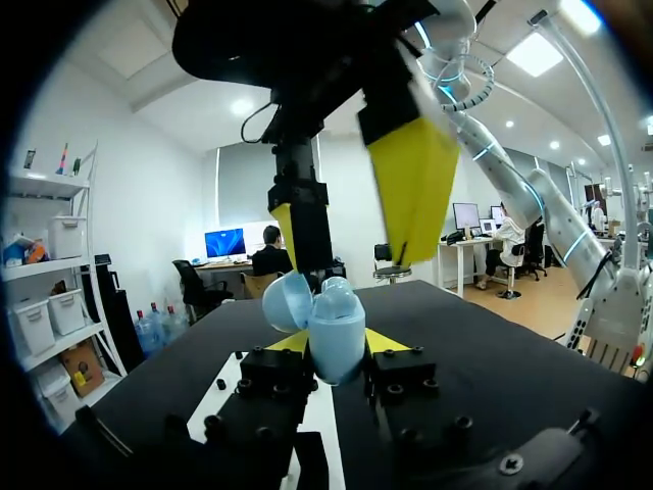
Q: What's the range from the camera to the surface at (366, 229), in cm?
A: 285.4
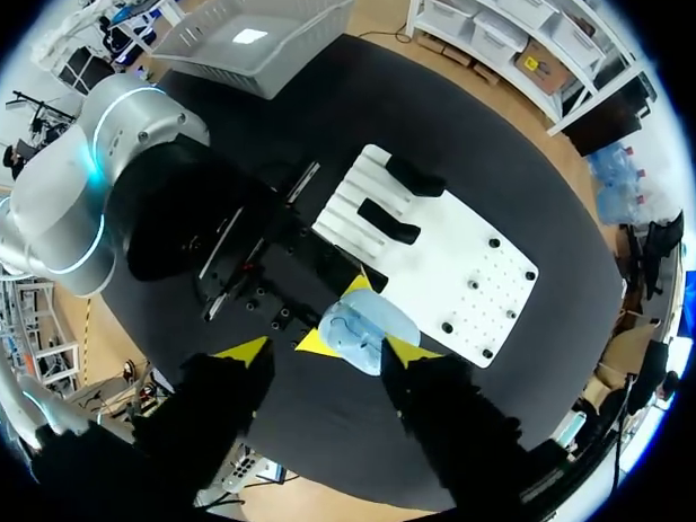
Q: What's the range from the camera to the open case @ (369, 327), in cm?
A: 11.7
